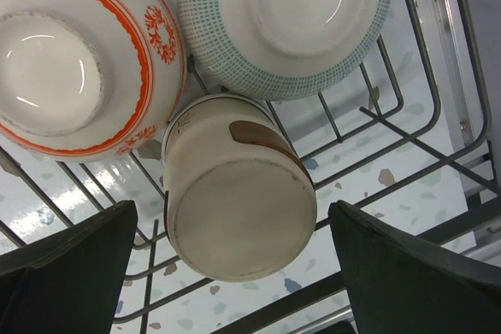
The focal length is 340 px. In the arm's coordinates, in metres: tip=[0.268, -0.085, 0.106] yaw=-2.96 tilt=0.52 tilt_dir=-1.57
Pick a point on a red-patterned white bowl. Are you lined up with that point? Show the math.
Red-patterned white bowl: at (70, 55)
Spot straight below the gripper: (231, 205)
Offset right in the image: about -0.061 m
Offset up in the image: about 0.064 m
Image right, in the arm's axes = (cos(yaw), sin(yaw)) = (cos(-2.96), sin(-2.96)) = (-0.984, -0.181)
Image up, in the arm's axes = (-sin(yaw), cos(yaw)) = (0.181, -0.984)
Move = offset right * image right + offset up * image up = -0.061 * (-0.984, -0.181) + 0.064 * (0.181, -0.984) = (0.072, -0.052) m
Goal = tip + move = (0.268, -0.085) + (0.072, -0.052) = (0.340, -0.137) m
Length of the move = sqrt(0.072^2 + (-0.052)^2) = 0.089 m
Lined up (within 0.02 m)? 0.089 >= 0.02, so no
